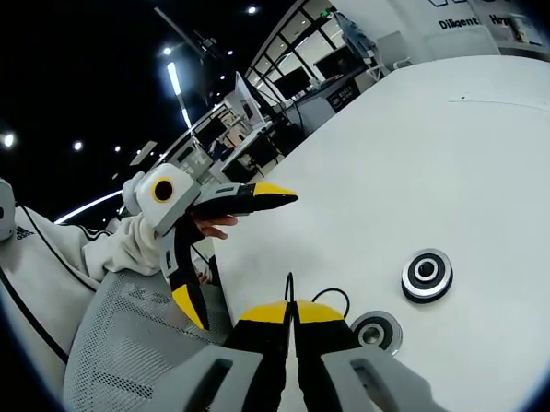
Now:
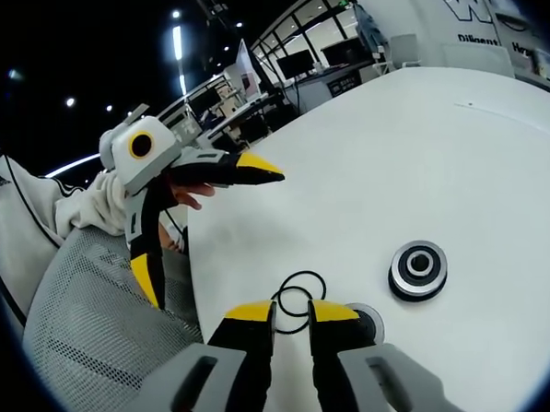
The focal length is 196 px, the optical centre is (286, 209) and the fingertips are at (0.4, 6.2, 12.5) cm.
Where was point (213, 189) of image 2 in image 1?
[235, 218]
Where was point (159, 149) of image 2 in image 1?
[180, 191]
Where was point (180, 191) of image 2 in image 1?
[204, 225]
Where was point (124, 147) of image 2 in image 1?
[148, 193]
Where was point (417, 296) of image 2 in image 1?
[426, 298]
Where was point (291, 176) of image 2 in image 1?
[304, 197]
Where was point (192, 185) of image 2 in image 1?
[215, 218]
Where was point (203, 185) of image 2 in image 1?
[225, 217]
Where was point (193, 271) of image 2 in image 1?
[227, 299]
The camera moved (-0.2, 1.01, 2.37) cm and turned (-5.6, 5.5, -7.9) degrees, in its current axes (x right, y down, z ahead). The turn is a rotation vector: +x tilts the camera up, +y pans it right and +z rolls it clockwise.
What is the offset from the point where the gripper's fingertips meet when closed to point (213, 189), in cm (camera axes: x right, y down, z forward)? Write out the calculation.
Match in image 1: (235, 218)
Lens distortion: small
Corrected for the turn = (235, 218) rotated by (5.6, -5.5, 7.9) degrees = (215, 190)
Parallax in x = 215 − 213 = 2 px, too small to triangulate
Depth by eye ≈ 24.4 cm
Right of the camera ≈ -9.7 cm
Down from the camera ≈ -2.6 cm
From the fingertips = (right, down, depth) − fingertips = (-9.7, -2.6, 24.4) − (0.4, 6.2, 12.5) = (-10.1, -8.8, 11.9) cm
Is that point where the fingertips would close? no
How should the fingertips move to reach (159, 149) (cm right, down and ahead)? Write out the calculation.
Match in image 1: (180, 191)
Lens distortion: too large to triangulate
Depth by eye ≈ 16.7 cm
Right of the camera ≈ -13.3 cm
Down from the camera ≈ -6.3 cm
From the fingertips = (right, down, depth) − fingertips = (-13.3, -6.3, 16.7) − (0.4, 6.2, 12.5) = (-13.7, -12.5, 4.2) cm
Is that point where the fingertips would close? no
